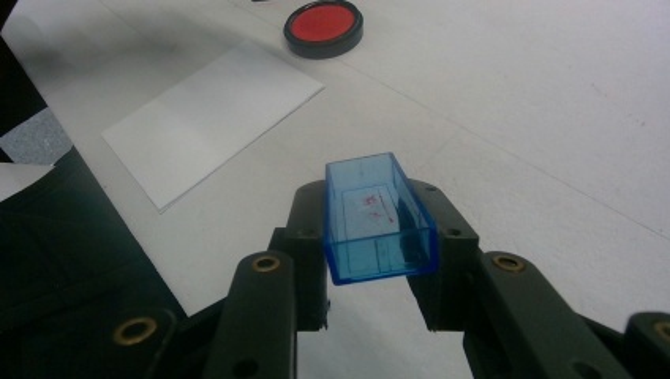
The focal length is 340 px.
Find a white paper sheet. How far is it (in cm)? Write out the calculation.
Pixel: (187, 131)
Edges: (131, 173), (279, 60)
Apparent size = sqrt((279 - 131)^2 + (173 - 60)^2) = 186 px
True size ≈ 14.7 cm
Distance from the camera = focal length * true size / apparent size = 340 * 14.7 / 186 = 26.9 cm
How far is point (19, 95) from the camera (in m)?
1.140
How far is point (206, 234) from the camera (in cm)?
20.9
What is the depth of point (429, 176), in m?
0.212
